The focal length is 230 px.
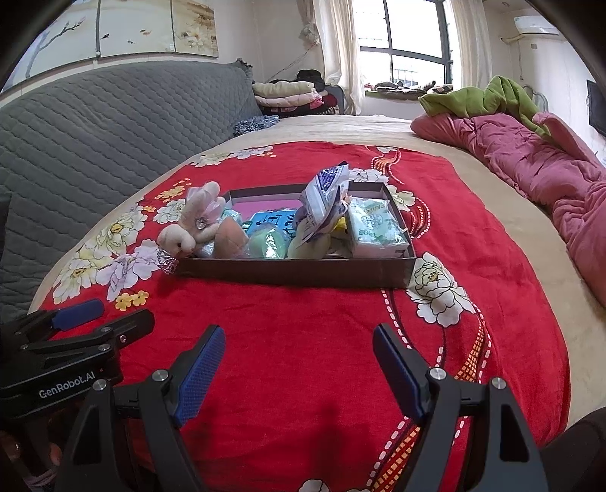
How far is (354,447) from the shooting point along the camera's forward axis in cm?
12.3

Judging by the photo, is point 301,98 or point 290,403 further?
point 301,98

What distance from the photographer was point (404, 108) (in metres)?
2.123

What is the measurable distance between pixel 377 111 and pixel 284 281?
287.8cm

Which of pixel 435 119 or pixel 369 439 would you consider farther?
pixel 435 119

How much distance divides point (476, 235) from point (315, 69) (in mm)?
2827

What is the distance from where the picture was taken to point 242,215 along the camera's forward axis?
0.405 metres

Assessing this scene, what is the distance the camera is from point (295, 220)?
0.293 meters

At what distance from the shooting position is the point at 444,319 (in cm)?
18.4

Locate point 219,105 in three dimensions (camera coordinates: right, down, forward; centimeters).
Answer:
(-47.9, -94.5, 107.8)

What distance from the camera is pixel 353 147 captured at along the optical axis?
0.607 m

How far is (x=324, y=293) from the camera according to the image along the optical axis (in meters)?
0.238

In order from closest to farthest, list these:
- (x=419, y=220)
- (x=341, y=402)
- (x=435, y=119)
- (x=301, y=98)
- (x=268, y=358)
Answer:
(x=341, y=402), (x=268, y=358), (x=419, y=220), (x=435, y=119), (x=301, y=98)

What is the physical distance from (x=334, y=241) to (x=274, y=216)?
147mm

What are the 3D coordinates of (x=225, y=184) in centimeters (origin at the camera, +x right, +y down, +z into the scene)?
(-18.1, -19.3, 51.7)

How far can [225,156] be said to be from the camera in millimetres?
701

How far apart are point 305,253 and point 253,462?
201 mm

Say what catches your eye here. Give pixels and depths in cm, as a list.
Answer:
- crinkled blue-and-white bag (321, 196): 22.1 cm
- green tissue pack (373, 227): 22.1 cm
- shallow dark box (295, 270): 23.9 cm
